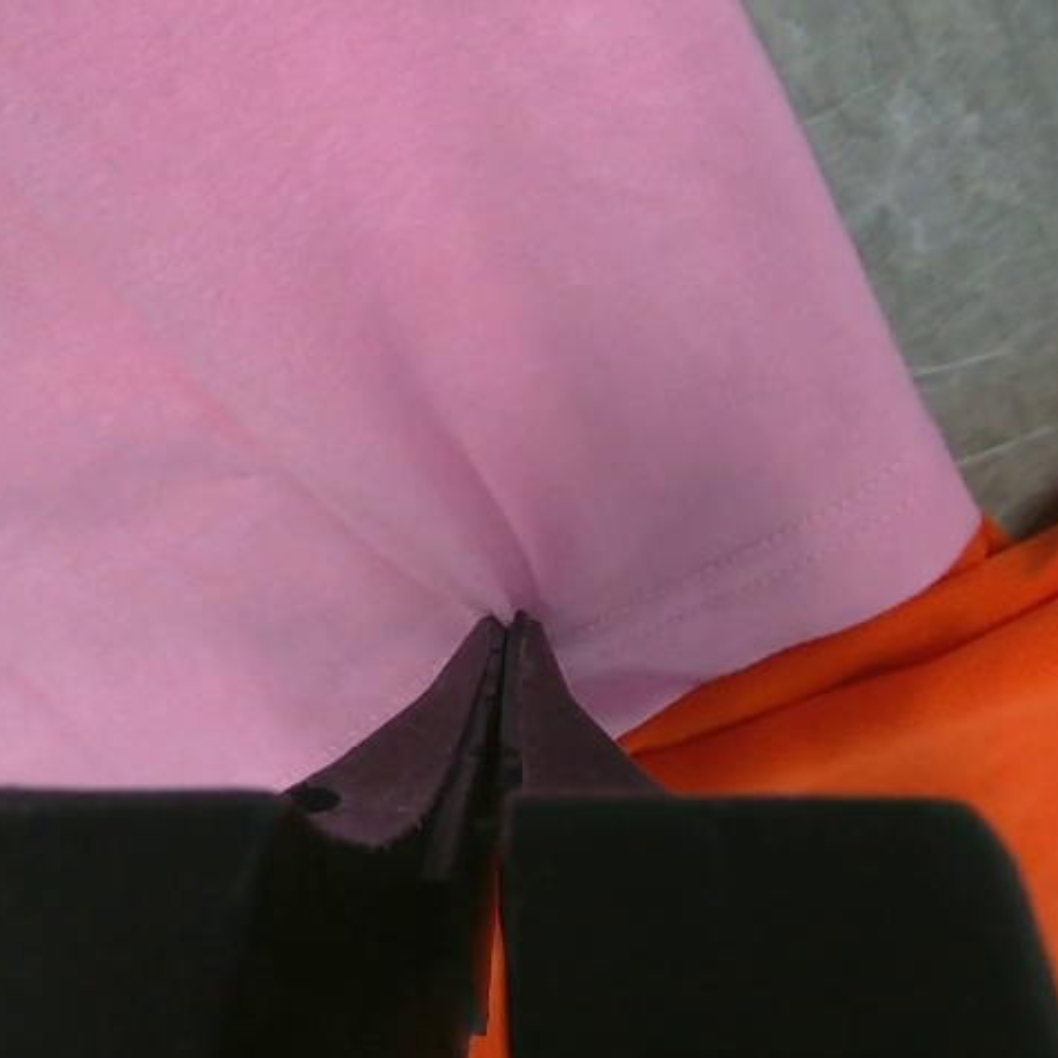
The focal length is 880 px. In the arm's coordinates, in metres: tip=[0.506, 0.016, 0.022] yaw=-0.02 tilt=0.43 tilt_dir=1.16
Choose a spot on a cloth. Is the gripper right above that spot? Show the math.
Cloth: pixel (267, 343)
Where the gripper would land: (509, 637)
Offset right in the picture ≈ -0.032 m
Offset up in the picture ≈ 0.052 m
Picture right, in the arm's axes = (cos(yaw), sin(yaw)) = (cos(-0.02), sin(-0.02)) = (1.000, -0.020)
Picture up, in the arm's axes = (-sin(yaw), cos(yaw)) = (0.020, 1.000)
Move = offset right · picture right + offset up · picture up = -0.032 · (1.000, -0.020) + 0.052 · (0.020, 1.000) = (-0.031, 0.053) m
Target = tip + move = (0.506, 0.016) + (-0.031, 0.053) = (0.475, 0.069) m
Length of the move = √((-0.031)² + 0.053²) = 0.061 m
Lined up (within 0.02 m)? 0.061 ≥ 0.02, so no
